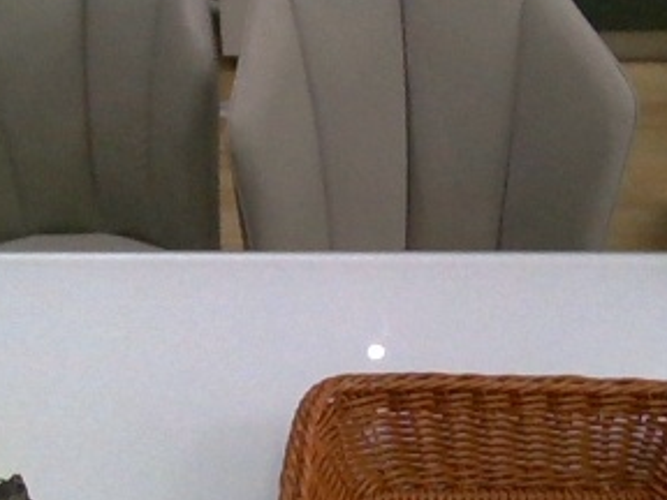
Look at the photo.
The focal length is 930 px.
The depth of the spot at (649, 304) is 0.783 metres.
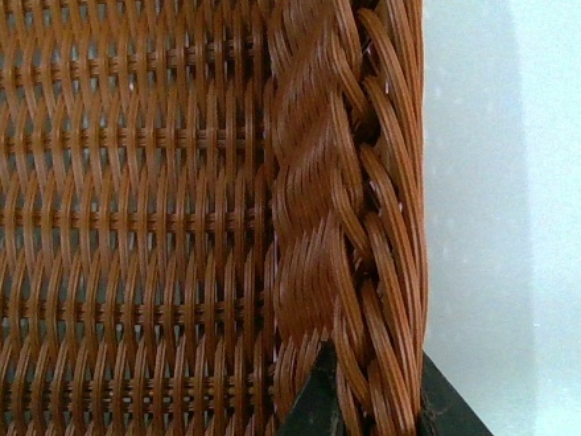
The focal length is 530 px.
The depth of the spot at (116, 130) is 0.164 metres.
